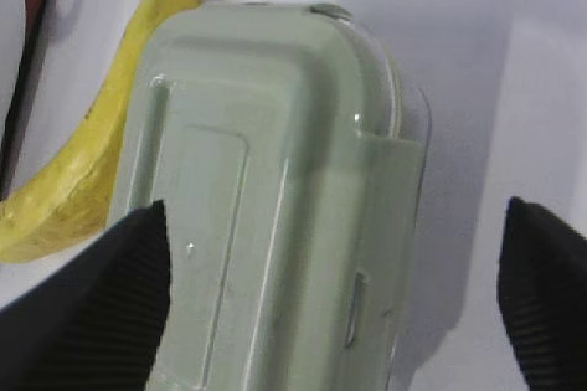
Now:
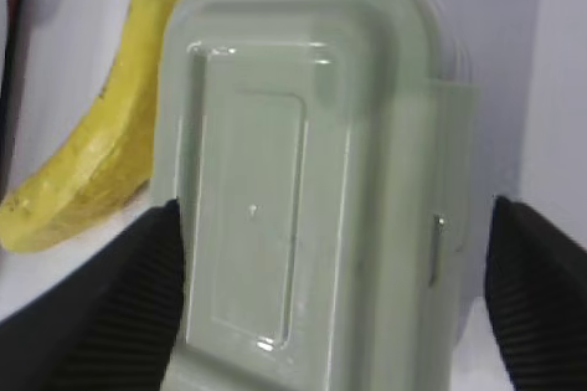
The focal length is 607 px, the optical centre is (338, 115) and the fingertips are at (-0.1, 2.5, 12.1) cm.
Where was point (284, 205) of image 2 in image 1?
[219, 247]
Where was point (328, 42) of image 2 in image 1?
[275, 86]
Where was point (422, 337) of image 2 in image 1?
out of view
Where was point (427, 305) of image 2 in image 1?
[342, 369]
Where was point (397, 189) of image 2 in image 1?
[324, 243]
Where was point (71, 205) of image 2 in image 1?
[49, 221]
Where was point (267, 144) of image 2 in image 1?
[211, 183]
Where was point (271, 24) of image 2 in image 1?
[227, 62]
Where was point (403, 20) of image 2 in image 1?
[346, 71]
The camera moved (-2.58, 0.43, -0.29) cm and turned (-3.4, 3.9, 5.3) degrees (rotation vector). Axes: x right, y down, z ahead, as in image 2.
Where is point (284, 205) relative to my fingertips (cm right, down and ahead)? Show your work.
In image 1: (219, 247)
Lens distortion: small
Corrected for the turn = (219, 247) rotated by (3.4, -3.9, -5.3) degrees = (188, 224)
Shift in x = 188 - 284 = -96 px
Pixels from centre = 188 - 338 = -150 px
Depth = (focal length * move right - pixels from centre * move ahead) / shift = (607 * (-2.58) - (-150) * (-0.29)) / (-96) = (-1566.06 - 43.5) / (-96) = -1609.56 / (-96) = 16.8 cm
Right of the camera = (x - centre x) * depth / focal length = (284 - 338) * 16.8 / 607 = -1.5 cm
Down from the camera = (y - centre y) * depth / focal length = (205 - 115) * 16.8 / 607 = 2.5 cm
From the fingertips = (right, down, depth) - fingertips = (-1.5, 2.5, 16.8) - (-0.1, 2.5, 12.1) = (-1.4, 0.0, 4.7) cm
Is that point where the fingertips would close? no
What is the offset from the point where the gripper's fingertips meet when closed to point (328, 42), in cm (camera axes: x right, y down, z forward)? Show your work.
In image 1: (275, 86)
Lens distortion: small
Corrected for the turn = (275, 86) rotated by (3.4, -3.9, -5.3) degrees = (228, 57)
Shift in x = 228 - 328 = -100 px
Pixels from centre = 228 - 338 = -110 px
Depth = (focal length * move right - pixels from centre * move ahead) / shift = (607 * (-2.58) - (-110) * (-0.29)) / (-100) = (-1566.06 - 31.9) / (-100) = -1597.96 / (-100) = 16.0 cm
Right of the camera = (x - centre x) * depth / focal length = (328 - 338) * 16.0 / 607 = -0.3 cm
Down from the camera = (y - centre y) * depth / focal length = (42 - 115) * 16.0 / 607 = -1.9 cm
From the fingertips = (right, down, depth) - fingertips = (-0.3, -1.9, 16.0) - (-0.1, 2.5, 12.1) = (-0.2, -4.4, 3.9) cm
Is that point where the fingertips would close? no
